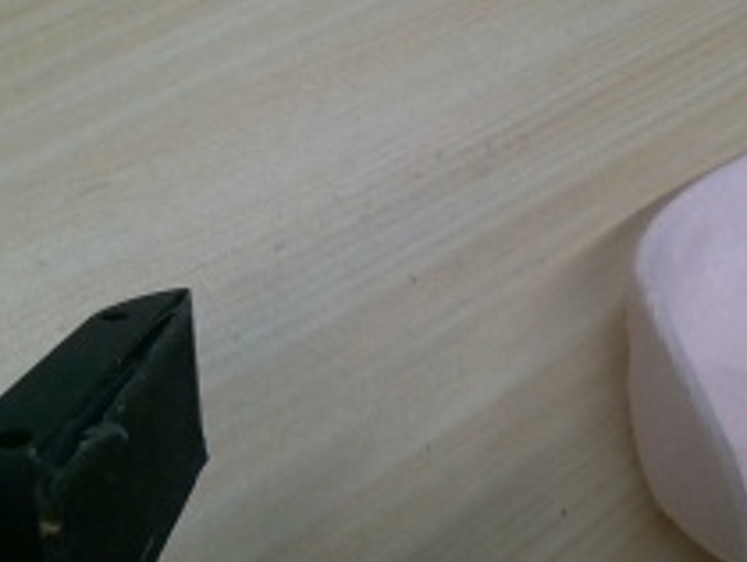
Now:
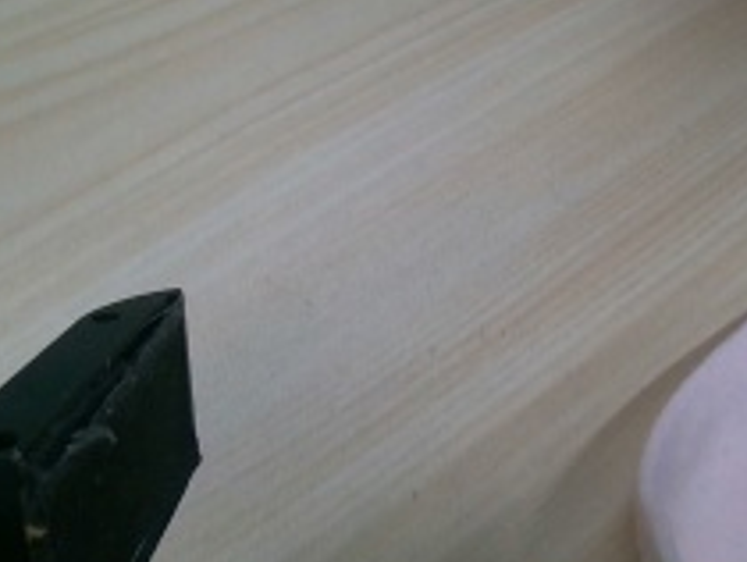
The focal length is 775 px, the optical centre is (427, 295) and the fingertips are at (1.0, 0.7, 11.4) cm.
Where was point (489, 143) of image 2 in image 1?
out of view
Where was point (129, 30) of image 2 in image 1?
out of view
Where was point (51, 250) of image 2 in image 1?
[70, 27]
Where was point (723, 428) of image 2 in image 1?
[716, 242]
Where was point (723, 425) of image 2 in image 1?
[716, 238]
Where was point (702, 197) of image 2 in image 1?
[713, 45]
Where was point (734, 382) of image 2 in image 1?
[730, 203]
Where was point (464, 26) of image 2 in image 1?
out of view
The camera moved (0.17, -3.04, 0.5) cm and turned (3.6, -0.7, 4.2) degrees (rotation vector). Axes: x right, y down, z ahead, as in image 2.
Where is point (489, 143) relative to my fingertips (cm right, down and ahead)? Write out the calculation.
Same point in image 1: out of view, so can't triangulate
Depth ~ 18.4 cm
Right of the camera = (x - centre x) * depth / focal length = (489 - 427) * 18.4 / 775 = 1.5 cm
Down from the camera = (y - centre y) * depth / focal length = (143 - 295) * 18.4 / 775 = -3.6 cm
From the fingertips = (right, down, depth) - fingertips = (1.5, -3.6, 18.4) - (1.0, 0.7, 11.4) = (0.5, -4.3, 7.0) cm
Between the fingers? no
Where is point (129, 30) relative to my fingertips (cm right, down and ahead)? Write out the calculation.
Same point in image 1: out of view, so can't triangulate
Depth ~ 18.7 cm
Right of the camera = (x - centre x) * depth / focal length = (129 - 427) * 18.7 / 775 = -7.2 cm
Down from the camera = (y - centre y) * depth / focal length = (30 - 295) * 18.7 / 775 = -6.4 cm
From the fingertips = (right, down, depth) - fingertips = (-7.2, -6.4, 18.7) - (1.0, 0.7, 11.4) = (-8.2, -7.1, 7.3) cm
Between the fingers? no
